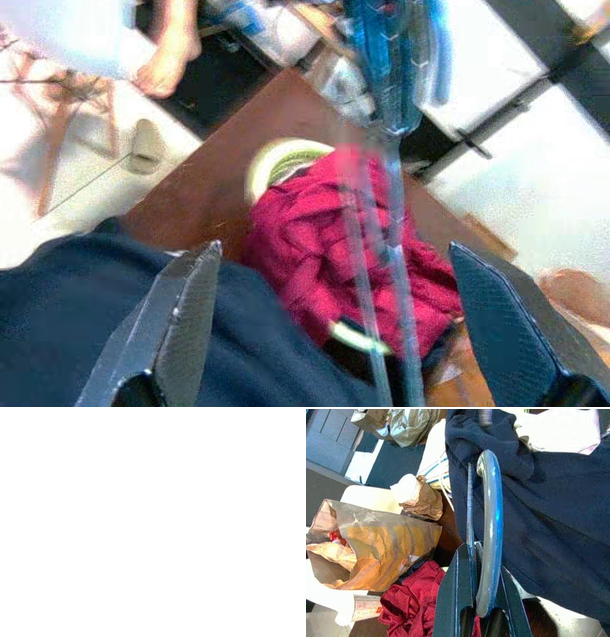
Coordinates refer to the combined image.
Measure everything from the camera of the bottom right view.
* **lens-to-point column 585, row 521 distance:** 20 cm
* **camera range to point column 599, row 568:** 20 cm
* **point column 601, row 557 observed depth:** 20 cm
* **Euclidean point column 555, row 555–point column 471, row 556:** 17 cm
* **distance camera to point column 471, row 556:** 9 cm
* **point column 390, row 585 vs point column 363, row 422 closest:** Point column 390, row 585
